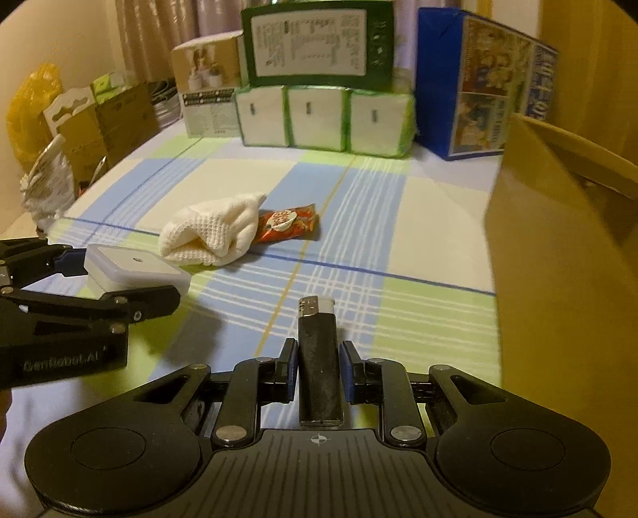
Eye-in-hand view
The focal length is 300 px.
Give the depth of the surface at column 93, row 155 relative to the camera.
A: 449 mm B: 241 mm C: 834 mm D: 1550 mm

C

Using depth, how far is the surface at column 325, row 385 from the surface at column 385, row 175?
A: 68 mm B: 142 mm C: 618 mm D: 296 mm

D

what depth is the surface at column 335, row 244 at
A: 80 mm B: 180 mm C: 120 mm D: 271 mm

D

